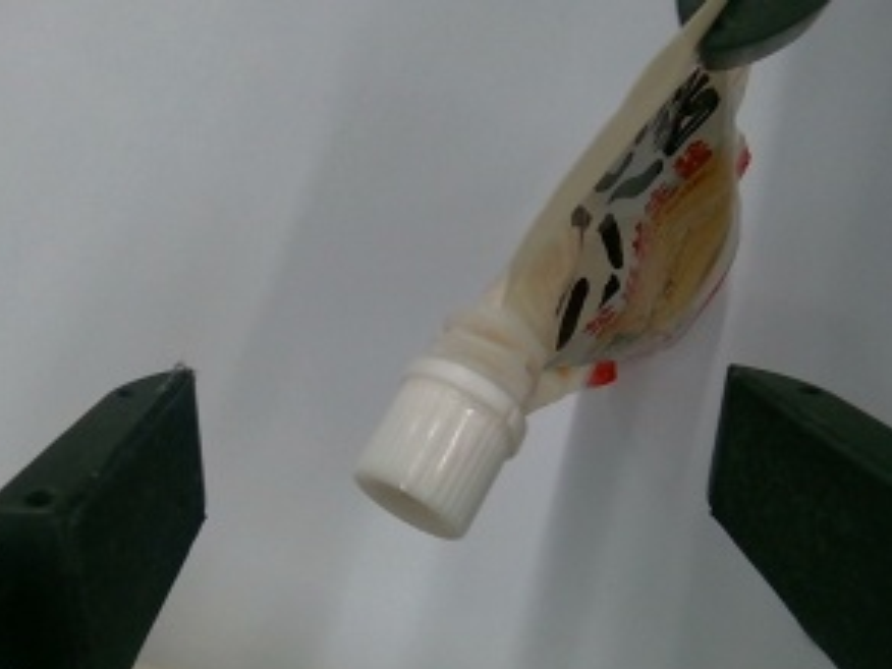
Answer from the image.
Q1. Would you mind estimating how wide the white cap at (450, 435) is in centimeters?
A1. I'd say 1.6 cm.

